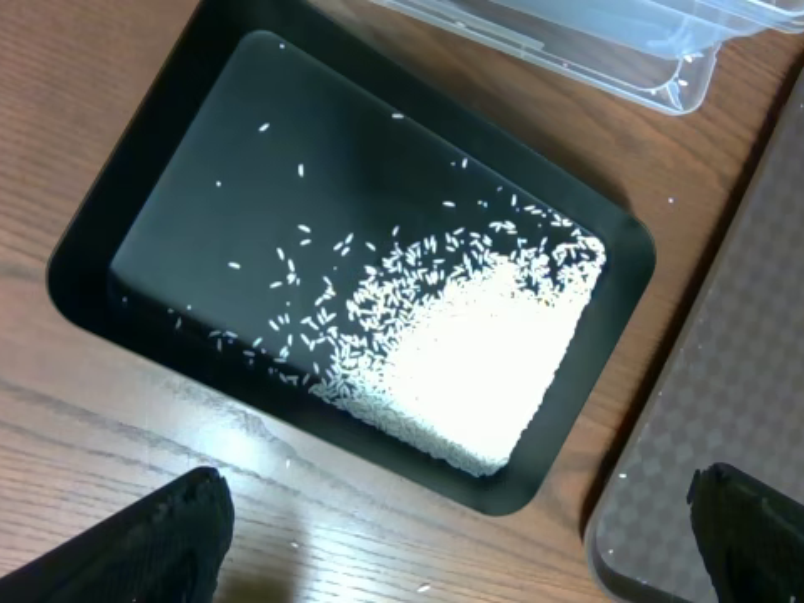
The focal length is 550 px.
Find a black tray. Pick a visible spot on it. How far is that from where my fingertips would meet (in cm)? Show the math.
Where the fingertips would meet: at (452, 495), depth ~ 9.5 cm
Black tray: at (136, 324), depth ~ 29.0 cm
Ahead = object depth - fingertip depth = 29.0 - 9.5 = 19.5 cm
Right of the fingertips ~ -17.2 cm
Down from the fingertips ~ -2.2 cm
Straight-line distance = sqrt(ahead**2 + right**2 + down**2) = sqrt(19.5**2 + (-17.2)**2 + (-2.2)**2) = 26.1 cm
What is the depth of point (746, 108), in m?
0.365
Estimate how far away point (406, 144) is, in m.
0.317
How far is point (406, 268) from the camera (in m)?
0.321
